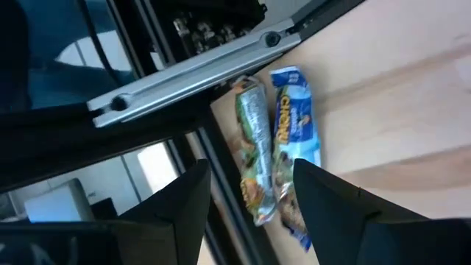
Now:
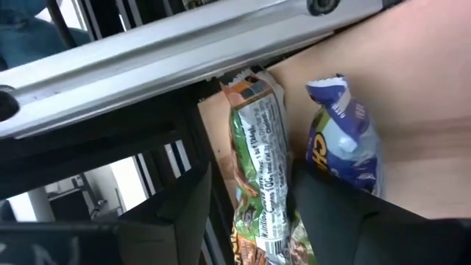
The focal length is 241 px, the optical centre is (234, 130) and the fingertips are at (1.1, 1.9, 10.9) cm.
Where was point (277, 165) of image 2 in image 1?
[263, 125]
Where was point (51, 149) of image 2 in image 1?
[135, 129]
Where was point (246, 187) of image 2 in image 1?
[247, 146]
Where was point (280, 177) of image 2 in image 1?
[266, 133]
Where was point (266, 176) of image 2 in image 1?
[258, 131]
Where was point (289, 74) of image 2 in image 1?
[265, 77]
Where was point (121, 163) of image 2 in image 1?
[153, 149]
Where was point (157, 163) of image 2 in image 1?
[183, 147]
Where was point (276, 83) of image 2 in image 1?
[259, 82]
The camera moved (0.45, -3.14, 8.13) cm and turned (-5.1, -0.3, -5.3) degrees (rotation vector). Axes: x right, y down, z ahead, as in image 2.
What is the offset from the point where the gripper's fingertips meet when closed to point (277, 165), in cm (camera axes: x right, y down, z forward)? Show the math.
In image 1: (263, 125)
Lens distortion: small
With the camera's turn undone = (263, 125) rotated by (5.1, 0.3, 5.3) degrees = (266, 106)
Shift in y = 106 - 165 = -59 px
Pixels from centre = 106 - 130 = -24 px
Depth = (focal length * move down - pixels from centre * move ahead) / shift = (241 * (-3.14) - (-24) * 8.13) / (-59) = (-756.74 - (-195.12)) / (-59) = -561.62 / (-59) = 9.5 cm
Right of the camera = (x - centre x) * depth / focal length = (277 - 234) * 9.5 / 241 = 1.7 cm
Down from the camera = (y - centre y) * depth / focal length = (165 - 130) * 9.5 / 241 = 1.4 cm
From the fingertips = (right, down, depth) - fingertips = (1.7, 1.4, 9.5) - (1.1, 1.9, 10.9) = (0.6, -0.5, -1.4) cm
Is that point where the fingertips would close? yes
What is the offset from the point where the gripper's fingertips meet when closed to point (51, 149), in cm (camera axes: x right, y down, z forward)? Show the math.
In image 1: (135, 129)
Lens distortion: small
With the camera's turn undone = (135, 129) rotated by (5.1, 0.3, 5.3) degrees = (137, 98)
Shift in x = 137 - 51 = 86 px
Pixels from centre = 137 - 234 = -97 px
Depth = (focal length * move right - pixels from centre * move ahead) / shift = (241 * 0.45 - (-97) * 8.13) / 86 = (108.45 - (-788.61)) / 86 = 897.06 / 86 = 10.4 cm
Right of the camera = (x - centre x) * depth / focal length = (51 - 234) * 10.4 / 241 = -7.9 cm
Down from the camera = (y - centre y) * depth / focal length = (149 - 130) * 10.4 / 241 = 0.8 cm
From the fingertips = (right, down, depth) - fingertips = (-7.9, 0.8, 10.4) - (1.1, 1.9, 10.9) = (-9.0, -1.1, -0.5) cm
Is that point where the fingertips would close? no
